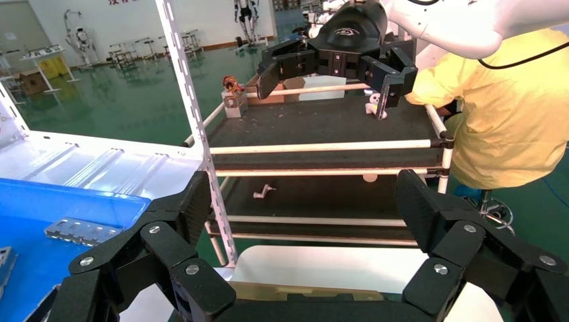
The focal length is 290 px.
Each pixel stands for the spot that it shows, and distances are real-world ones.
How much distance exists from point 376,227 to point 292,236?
380 mm

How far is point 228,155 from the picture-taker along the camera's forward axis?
125.8 cm

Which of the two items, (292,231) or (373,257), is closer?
(373,257)

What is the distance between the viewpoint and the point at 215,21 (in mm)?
6008

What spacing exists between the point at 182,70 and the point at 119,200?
0.269 m

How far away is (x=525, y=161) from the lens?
1.109 meters

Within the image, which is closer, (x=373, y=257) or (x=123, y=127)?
(x=373, y=257)

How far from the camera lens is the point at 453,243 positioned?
94mm

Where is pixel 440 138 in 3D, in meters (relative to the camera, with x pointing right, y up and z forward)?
(0.548, 0.092, 1.024)

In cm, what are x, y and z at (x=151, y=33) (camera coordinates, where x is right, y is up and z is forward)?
(-273.2, 270.0, 594.9)

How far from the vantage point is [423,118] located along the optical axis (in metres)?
1.235

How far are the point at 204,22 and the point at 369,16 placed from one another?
657.7cm

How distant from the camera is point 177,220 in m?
0.114

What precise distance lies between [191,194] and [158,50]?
6.992 meters

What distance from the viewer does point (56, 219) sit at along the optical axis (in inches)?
19.50

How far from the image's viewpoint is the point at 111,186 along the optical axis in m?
0.598

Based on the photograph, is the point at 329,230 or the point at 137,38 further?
the point at 137,38

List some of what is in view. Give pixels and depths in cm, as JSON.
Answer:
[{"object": "cart", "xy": [322, 125], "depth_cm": 140.1}]
